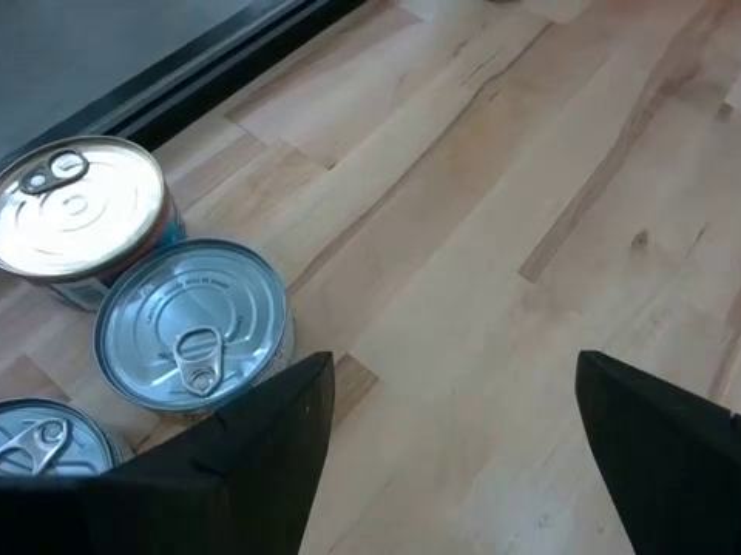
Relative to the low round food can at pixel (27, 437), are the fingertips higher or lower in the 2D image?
In the 2D image, the fingertips appear higher than the low round food can at pixel (27, 437).

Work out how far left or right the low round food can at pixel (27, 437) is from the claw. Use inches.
It comes to 6.6 in to the left.

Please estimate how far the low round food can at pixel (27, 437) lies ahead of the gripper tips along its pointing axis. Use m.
0.070 m in the pointing direction.

